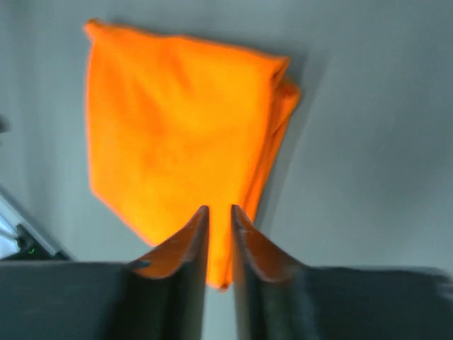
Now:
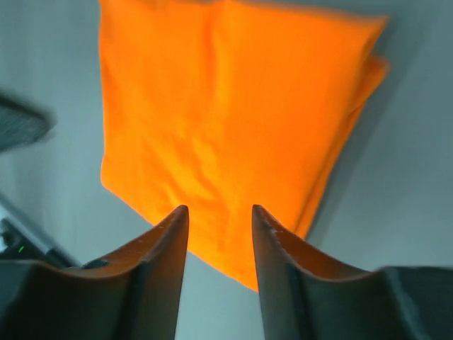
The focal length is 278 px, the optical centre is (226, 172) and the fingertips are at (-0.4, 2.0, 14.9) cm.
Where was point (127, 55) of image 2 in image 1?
[107, 81]
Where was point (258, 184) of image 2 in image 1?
[209, 188]
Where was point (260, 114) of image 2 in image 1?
[206, 130]
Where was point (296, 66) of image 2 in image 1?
[228, 91]
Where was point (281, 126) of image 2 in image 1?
[221, 140]
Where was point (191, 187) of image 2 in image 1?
[160, 191]
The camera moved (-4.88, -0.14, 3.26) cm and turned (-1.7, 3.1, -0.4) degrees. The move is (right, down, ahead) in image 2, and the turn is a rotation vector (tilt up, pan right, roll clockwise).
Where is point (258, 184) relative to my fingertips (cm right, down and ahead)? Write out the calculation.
In image 1: (209, 188)
Lens distortion: small
Corrected for the turn = (209, 188) rotated by (1.7, -3.1, 0.4) degrees = (194, 180)
Shift in x = 194 − 258 = -64 px
Pixels from centre = 194 − 226 = -32 px
Depth = (focal length × move right − pixels from centre × move ahead) / shift = (278 × (-4.88) − (-32) × 3.26) / (-64) = (-1356.64 − (-104.32)) / (-64) = -1252.32 / (-64) = 19.6 cm
Right of the camera = (x − centre x) × depth / focal length = (258 − 226) × 19.6 / 278 = 2.3 cm
Down from the camera = (y − centre y) × depth / focal length = (184 − 172) × 19.6 / 278 = 0.8 cm
From the fingertips = (right, down, depth) − fingertips = (2.3, 0.8, 19.6) − (-0.4, 2.0, 14.9) = (2.7, -1.2, 4.7) cm
Between the fingers? no
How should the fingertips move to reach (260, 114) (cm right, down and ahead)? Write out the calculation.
In image 1: (206, 130)
Lens distortion: small
Corrected for the turn = (206, 130) rotated by (1.7, -3.1, 0.4) degrees = (191, 121)
Shift in x = 191 − 260 = -69 px
Pixels from centre = 191 − 226 = -35 px
Depth = (focal length × move right − pixels from centre × move ahead) / shift = (278 × (-4.88) − (-35) × 3.26) / (-69) = (-1356.64 − (-114.1)) / (-69) = -1242.54 / (-69) = 18.0 cm
Right of the camera = (x − centre x) × depth / focal length = (260 − 226) × 18.0 / 278 = 2.2 cm
Down from the camera = (y − centre y) × depth / focal length = (114 − 172) × 18.0 / 278 = -3.8 cm
From the fingertips = (right, down, depth) − fingertips = (2.2, -3.8, 18.0) − (-0.4, 2.0, 14.9) = (2.6, -5.8, 3.1) cm
Between the fingers? no
